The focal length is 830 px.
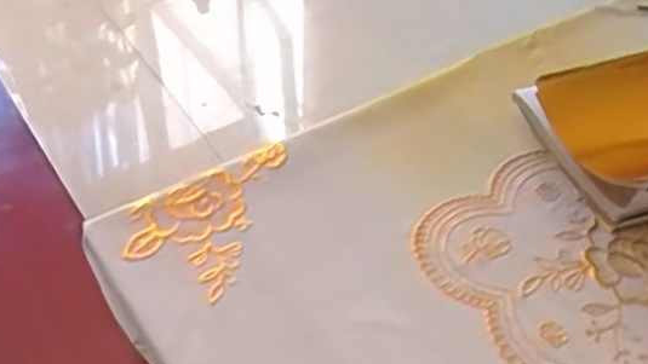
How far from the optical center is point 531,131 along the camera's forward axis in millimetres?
624

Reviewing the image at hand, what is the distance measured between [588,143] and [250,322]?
24.5 cm

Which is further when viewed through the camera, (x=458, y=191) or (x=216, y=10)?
(x=216, y=10)

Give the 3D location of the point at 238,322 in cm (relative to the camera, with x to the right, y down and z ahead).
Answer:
(-5.2, 8.6, 51.5)

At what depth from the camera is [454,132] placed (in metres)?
0.618

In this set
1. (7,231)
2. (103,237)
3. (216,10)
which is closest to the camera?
(103,237)

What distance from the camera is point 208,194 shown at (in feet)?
1.900

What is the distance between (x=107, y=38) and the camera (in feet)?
9.157

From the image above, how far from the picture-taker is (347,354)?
0.500 m

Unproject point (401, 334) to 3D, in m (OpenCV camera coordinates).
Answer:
(0.048, 0.094, 0.511)

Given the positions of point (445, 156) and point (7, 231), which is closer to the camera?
point (445, 156)

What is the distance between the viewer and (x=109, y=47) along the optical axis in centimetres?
284.0

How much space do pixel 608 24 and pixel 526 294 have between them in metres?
0.318

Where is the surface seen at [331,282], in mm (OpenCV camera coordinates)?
(5, 65, 536)

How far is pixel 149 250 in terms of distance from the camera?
553mm

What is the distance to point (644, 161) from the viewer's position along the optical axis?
516mm

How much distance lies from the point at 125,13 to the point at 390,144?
7.372 ft

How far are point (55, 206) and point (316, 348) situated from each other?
17.89 inches

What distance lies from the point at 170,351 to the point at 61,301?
33.5 centimetres

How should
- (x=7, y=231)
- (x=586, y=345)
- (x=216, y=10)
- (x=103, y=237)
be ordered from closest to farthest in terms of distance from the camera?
(x=586, y=345)
(x=103, y=237)
(x=7, y=231)
(x=216, y=10)

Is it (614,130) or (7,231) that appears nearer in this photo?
(614,130)

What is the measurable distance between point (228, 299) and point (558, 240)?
0.224 metres

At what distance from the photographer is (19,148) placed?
2.970ft
